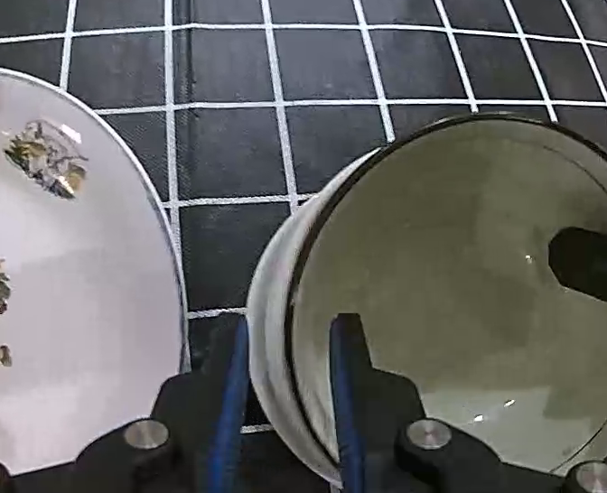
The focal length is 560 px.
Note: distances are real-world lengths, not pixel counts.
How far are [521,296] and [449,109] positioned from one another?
135mm

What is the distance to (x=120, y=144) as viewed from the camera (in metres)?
0.169

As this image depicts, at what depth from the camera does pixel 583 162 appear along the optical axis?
0.131 meters

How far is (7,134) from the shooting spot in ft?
0.570

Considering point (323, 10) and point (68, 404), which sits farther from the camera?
point (323, 10)

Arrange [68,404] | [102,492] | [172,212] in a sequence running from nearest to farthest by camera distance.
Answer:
[102,492] < [68,404] < [172,212]

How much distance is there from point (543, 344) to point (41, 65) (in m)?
0.229

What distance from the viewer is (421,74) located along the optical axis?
0.258 m

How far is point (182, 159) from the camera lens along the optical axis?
22.1cm

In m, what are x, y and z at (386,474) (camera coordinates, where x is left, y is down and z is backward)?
(-0.012, 0.033, -0.075)

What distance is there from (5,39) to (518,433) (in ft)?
0.862

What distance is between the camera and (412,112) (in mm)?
249

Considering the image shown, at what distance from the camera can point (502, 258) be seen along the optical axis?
0.146 m

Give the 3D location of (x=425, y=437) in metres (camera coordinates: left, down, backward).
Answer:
(-0.018, 0.029, -0.078)

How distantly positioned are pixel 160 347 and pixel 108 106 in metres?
0.118

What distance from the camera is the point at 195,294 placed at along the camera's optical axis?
20.6 cm

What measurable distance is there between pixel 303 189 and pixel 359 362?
5.41 inches

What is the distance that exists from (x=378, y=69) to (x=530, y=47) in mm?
100

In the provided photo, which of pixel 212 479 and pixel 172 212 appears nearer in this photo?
pixel 212 479

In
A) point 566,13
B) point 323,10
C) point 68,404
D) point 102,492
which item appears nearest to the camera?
point 102,492

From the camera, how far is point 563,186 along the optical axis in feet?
0.448

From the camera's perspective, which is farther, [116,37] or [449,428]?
[116,37]

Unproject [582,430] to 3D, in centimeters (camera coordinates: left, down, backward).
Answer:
(-7.6, 5.2, -13.3)
